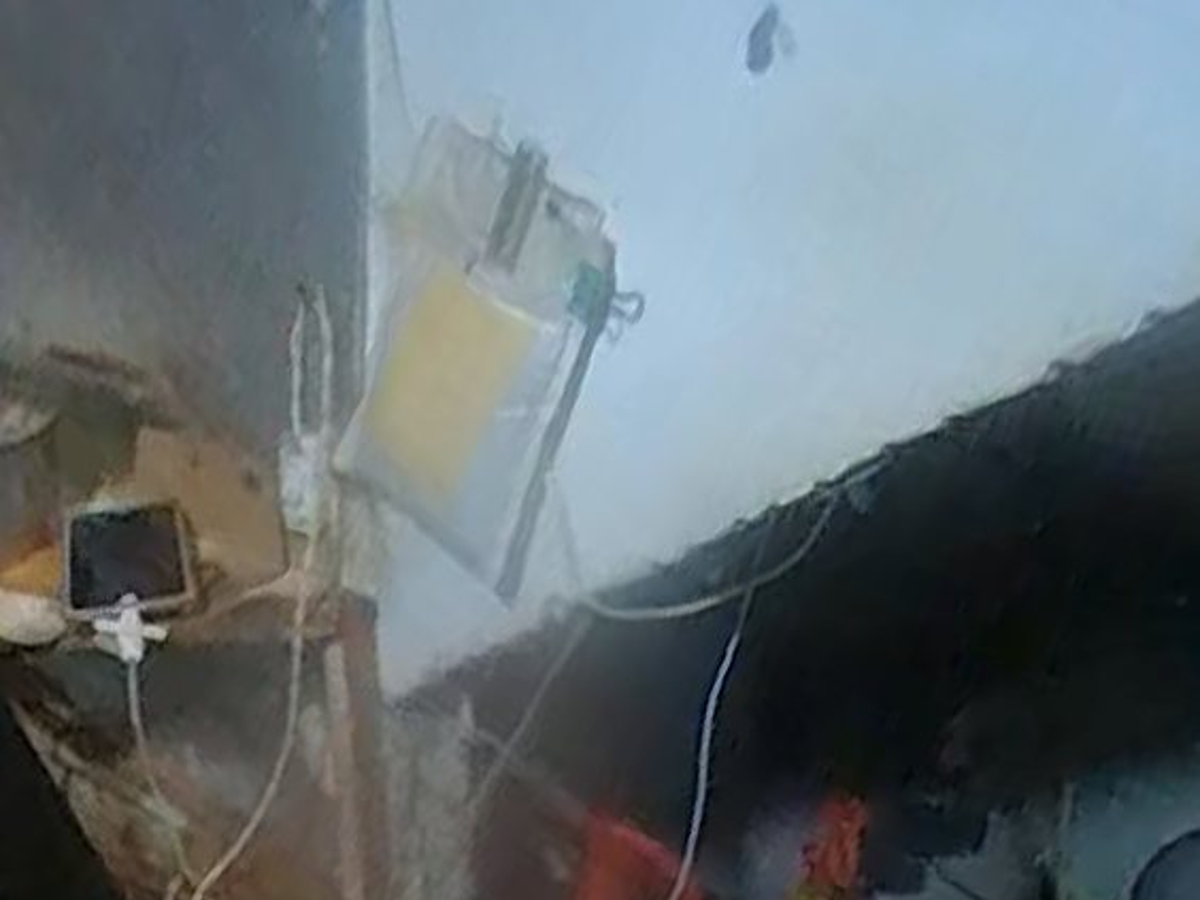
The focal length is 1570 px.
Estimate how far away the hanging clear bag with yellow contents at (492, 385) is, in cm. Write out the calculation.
Opposite edges: (538, 147), (415, 524)
Actual span ≈ 22.7 cm
Span in the image = √((538 − 415)² + (524 − 147)²) = 397 px
Distance from the camera = focal length × actual span / span in the image = 1570 × 22.7 / 397 = 89.8 cm
